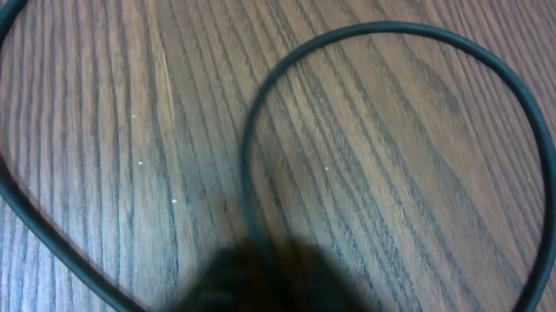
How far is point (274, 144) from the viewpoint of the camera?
0.11 metres

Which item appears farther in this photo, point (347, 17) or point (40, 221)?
point (347, 17)

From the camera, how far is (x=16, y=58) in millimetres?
113

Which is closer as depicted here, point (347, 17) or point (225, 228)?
point (225, 228)

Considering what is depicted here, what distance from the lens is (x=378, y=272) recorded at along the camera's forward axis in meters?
0.10

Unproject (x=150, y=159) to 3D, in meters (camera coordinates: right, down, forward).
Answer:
(-0.048, 0.002, 0.108)

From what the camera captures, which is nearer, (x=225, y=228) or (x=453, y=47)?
(x=225, y=228)

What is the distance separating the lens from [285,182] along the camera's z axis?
0.11 metres

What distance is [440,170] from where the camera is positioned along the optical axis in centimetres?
11.6

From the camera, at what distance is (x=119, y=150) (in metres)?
0.11

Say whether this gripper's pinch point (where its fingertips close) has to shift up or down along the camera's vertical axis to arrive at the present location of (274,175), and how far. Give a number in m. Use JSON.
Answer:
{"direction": "up", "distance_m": 0.027}

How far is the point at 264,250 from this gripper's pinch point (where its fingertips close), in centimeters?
1.0

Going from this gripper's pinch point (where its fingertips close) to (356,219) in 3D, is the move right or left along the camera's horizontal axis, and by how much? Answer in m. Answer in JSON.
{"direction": "right", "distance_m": 0.032}

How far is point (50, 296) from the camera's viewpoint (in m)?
0.10

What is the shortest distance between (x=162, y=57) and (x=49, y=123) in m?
0.05

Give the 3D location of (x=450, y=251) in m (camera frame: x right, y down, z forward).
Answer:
(0.068, 0.038, 0.109)

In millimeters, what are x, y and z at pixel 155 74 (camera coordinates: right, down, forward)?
(-50, -33, 116)

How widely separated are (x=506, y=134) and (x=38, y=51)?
20.1 centimetres

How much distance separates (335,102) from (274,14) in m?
0.05

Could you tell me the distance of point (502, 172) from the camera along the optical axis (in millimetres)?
118

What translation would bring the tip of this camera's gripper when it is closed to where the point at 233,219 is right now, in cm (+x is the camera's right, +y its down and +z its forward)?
(-1.6, -1.0, 1.1)

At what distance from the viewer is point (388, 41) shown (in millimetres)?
128

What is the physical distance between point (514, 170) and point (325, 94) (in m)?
0.09

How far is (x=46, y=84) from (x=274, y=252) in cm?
11.2

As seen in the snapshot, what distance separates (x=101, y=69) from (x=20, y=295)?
87 mm
